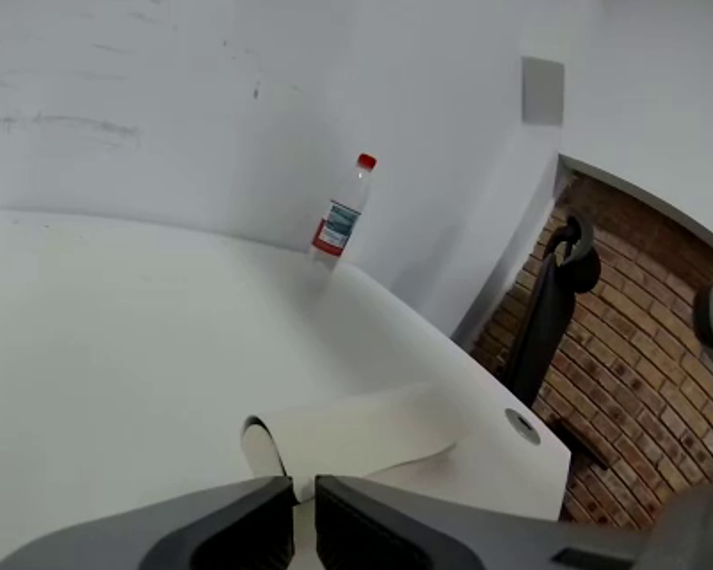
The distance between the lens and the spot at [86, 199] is 29.2 centimeters.
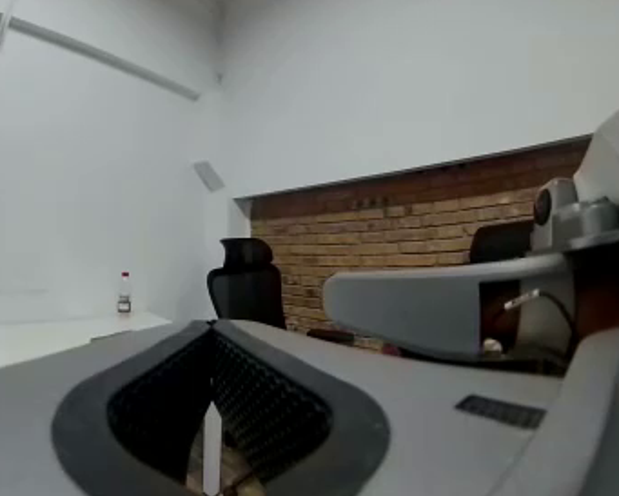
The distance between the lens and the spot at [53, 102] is 76.9 centimeters.
